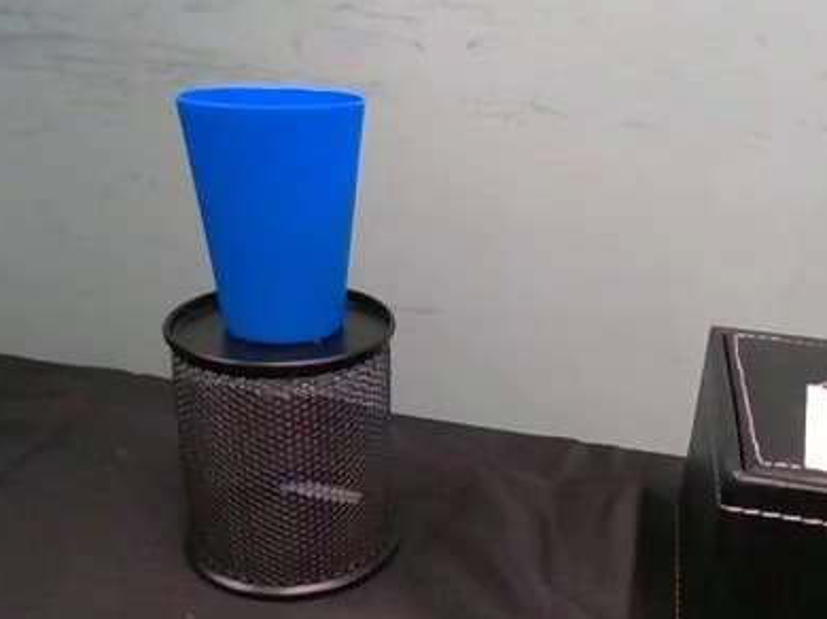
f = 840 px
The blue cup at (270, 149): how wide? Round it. 5 centimetres
